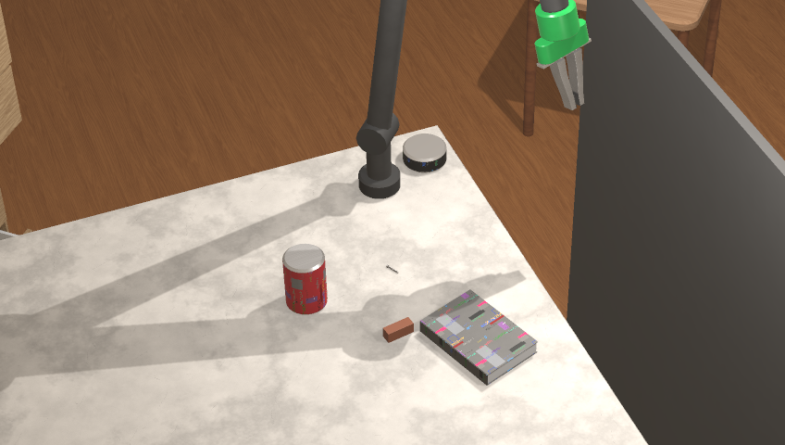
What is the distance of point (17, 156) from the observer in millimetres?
4627

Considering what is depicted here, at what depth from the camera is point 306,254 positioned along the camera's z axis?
10.125 feet

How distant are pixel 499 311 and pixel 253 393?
0.453m

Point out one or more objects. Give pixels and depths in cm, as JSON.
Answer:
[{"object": "book", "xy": [479, 336], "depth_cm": 304.6}, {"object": "block", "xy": [398, 329], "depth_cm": 306.9}]

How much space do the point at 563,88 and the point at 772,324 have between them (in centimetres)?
55.0

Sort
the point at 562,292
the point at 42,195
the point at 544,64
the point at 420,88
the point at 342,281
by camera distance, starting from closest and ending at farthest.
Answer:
1. the point at 544,64
2. the point at 342,281
3. the point at 562,292
4. the point at 42,195
5. the point at 420,88

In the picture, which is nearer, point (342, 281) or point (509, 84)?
point (342, 281)

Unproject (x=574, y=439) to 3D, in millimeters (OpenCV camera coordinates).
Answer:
(298, 356, 2903)

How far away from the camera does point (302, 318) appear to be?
3125 mm

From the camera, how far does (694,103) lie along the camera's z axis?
10.316 feet

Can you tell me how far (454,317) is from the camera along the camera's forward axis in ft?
10.113

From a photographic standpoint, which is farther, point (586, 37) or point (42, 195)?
point (42, 195)

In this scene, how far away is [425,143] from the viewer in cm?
342.5

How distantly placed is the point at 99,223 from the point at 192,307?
0.297 meters

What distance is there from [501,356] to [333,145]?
171.4 cm

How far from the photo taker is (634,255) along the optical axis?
3587mm

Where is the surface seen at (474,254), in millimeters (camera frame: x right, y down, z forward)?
(150, 58, 3239)

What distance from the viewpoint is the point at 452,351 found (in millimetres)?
3038
